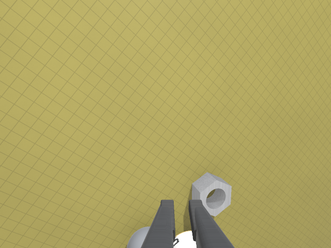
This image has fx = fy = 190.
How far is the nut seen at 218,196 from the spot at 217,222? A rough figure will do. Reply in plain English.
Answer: My estimate is 4 cm.
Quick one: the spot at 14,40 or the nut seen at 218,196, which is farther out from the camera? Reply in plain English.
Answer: The nut seen at 218,196, by depth.
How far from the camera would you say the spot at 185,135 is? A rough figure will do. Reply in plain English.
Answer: 21 cm, roughly.
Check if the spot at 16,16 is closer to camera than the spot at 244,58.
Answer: Yes.
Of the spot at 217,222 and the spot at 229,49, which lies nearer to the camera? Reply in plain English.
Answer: The spot at 229,49, I think.
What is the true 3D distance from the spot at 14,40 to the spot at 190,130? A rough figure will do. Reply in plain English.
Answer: approx 17 cm
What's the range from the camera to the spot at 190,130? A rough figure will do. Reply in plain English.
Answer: Around 21 cm.
